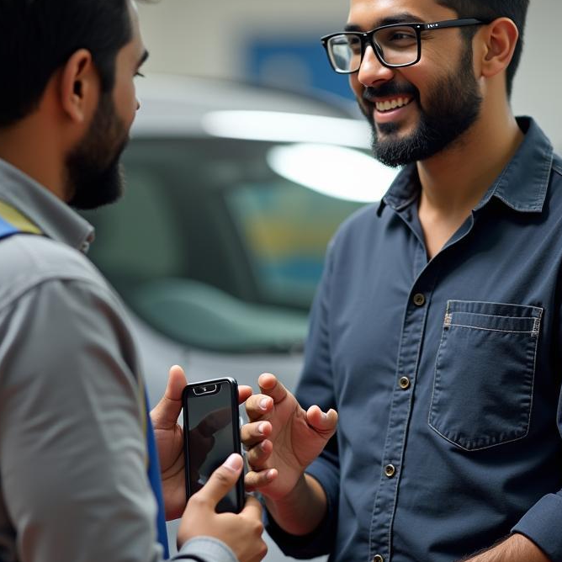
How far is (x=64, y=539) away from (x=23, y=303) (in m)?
0.21

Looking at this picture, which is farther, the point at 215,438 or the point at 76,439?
the point at 215,438

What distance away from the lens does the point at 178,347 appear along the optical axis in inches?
97.9

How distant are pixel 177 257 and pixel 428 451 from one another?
2.00 m

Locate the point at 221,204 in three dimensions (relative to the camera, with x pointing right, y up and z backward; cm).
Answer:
(-18, 23, -361)

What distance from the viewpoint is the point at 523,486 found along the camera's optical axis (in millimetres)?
1565

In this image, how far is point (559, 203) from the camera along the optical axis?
164cm

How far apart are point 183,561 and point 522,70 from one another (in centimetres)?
1045

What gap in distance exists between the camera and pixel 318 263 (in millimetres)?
3541

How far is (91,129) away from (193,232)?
2.39 metres

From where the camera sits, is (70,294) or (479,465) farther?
(479,465)

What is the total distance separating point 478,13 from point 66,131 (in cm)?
78

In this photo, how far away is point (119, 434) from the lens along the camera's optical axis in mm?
1076

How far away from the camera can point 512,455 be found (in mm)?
1572

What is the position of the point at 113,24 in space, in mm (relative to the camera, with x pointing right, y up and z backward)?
(-173, 264, -1206)

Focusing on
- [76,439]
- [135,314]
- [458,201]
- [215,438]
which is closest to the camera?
[76,439]

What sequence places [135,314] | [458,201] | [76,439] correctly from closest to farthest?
[76,439] < [458,201] < [135,314]

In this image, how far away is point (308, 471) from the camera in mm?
1820

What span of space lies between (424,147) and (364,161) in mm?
1422

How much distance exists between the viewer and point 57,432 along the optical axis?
104 centimetres

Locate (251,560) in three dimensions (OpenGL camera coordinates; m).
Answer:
(-0.03, -0.30, -1.26)

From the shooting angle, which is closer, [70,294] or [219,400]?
[70,294]

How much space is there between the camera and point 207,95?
3.28m
